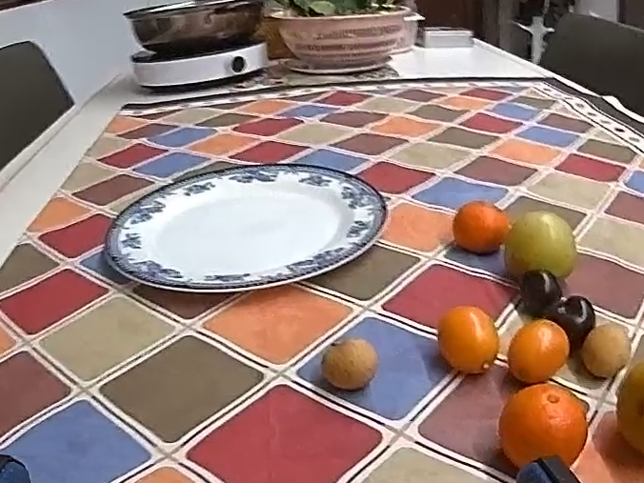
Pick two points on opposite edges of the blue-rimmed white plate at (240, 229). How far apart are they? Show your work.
True size ≈ 21.4 cm
Edges: (106, 238), (385, 218)
Apparent size = √((385 - 106)² + (238 - 218)²) = 280 px
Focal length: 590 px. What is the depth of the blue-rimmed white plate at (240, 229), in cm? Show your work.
Depth = focal length × true size / apparent size = 590 × 21.4 / 280 = 45.1 cm
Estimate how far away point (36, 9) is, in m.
1.822
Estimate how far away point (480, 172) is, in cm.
52.1
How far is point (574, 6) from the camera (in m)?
1.949
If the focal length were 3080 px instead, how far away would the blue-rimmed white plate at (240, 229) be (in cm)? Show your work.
Depth = focal length × true size / apparent size = 3080 × 21.4 / 280 = 235.4 cm
